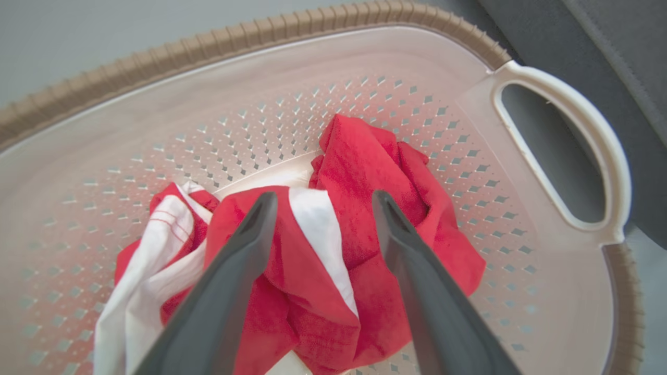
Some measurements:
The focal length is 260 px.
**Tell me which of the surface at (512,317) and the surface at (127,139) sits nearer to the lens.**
the surface at (127,139)

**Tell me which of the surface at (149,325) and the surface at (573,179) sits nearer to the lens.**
the surface at (149,325)

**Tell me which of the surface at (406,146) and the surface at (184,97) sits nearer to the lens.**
the surface at (184,97)

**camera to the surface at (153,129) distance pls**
5.0 inches

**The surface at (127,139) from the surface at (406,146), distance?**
7.5 inches

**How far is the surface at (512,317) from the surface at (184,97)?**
9.5 inches

